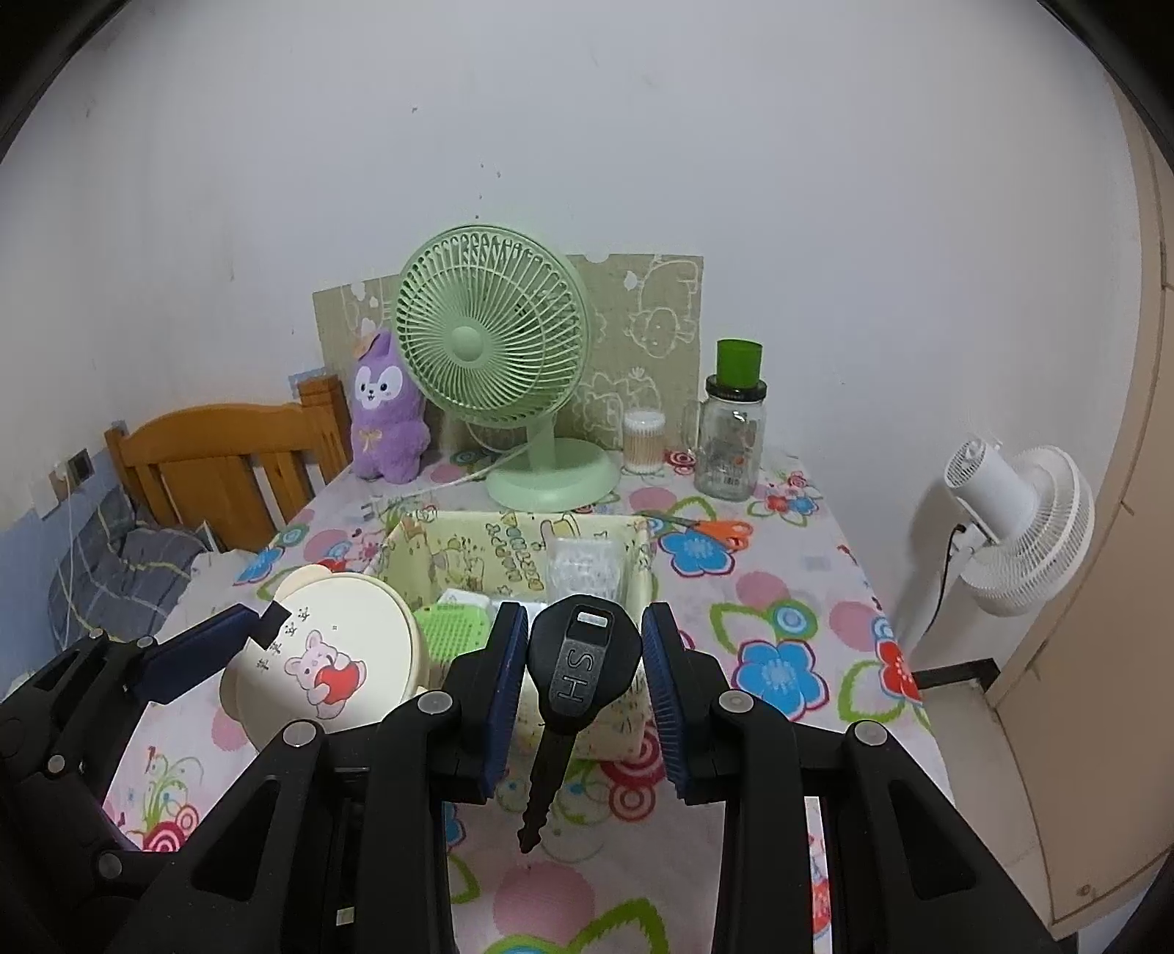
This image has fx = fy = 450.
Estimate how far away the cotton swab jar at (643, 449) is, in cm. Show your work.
Physical size ~ 8.6 cm
Edges: (643, 409), (643, 474)
Size in the image = 474 - 409 = 65 px
Depth = focal length * physical size / size in the image = 450 * 8.6 / 65 = 59.5 cm
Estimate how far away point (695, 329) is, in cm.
56.9
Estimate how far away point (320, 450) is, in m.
0.68
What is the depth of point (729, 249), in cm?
50.5
